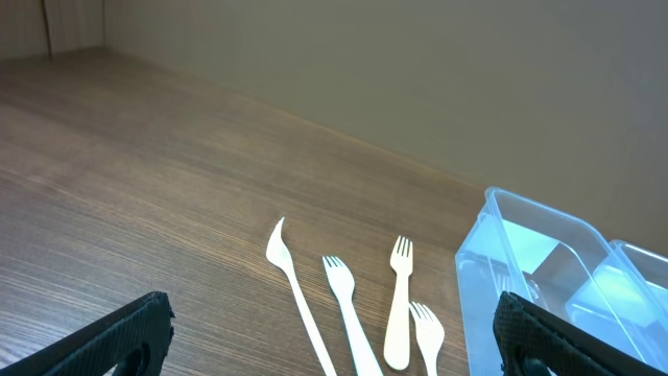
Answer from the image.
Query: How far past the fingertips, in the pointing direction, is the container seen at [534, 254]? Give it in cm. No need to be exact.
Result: Approximately 26 cm.
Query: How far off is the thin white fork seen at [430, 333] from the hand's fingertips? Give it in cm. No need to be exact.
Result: Around 24 cm to the thin white fork seen at [430, 333].
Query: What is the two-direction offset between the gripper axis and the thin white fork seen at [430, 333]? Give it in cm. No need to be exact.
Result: Aligning the claw with the thin white fork seen at [430, 333] in the end effector's frame takes 8 cm right and 17 cm down.
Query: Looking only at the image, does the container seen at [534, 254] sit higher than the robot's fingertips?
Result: Yes.
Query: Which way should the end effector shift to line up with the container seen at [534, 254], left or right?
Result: Right, as far as I can tell.
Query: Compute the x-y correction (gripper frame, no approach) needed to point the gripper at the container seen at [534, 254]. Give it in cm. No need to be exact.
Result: Aligning the claw with the container seen at [534, 254] in gripper coordinates takes 24 cm right and 17 cm down.
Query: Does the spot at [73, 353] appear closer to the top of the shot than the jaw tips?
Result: No.
